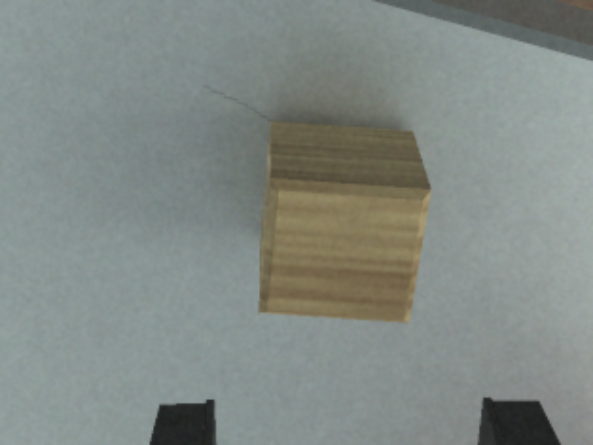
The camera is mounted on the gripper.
**Question:** Which is the more distant of the spot at pixel (12, 322) and the block at (341, 222)? Return JSON.
**Answer:** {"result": "spot at pixel (12, 322)"}

**Question:** Which of the spot at pixel (292, 8) and the spot at pixel (328, 336) is at the front, depth-wise? Return JSON.
**Answer:** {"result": "spot at pixel (292, 8)"}

**Question:** Where along the depth axis is the spot at pixel (396, 218), counting from the camera in mm? Roughly is fine. Return JSON.
**Answer:** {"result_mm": 156}

